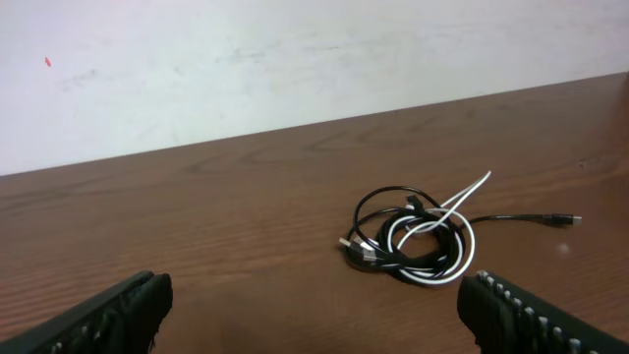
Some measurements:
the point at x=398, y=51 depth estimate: 0.617 meters
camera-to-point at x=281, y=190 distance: 0.444 meters
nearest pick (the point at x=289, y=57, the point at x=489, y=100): The point at x=289, y=57
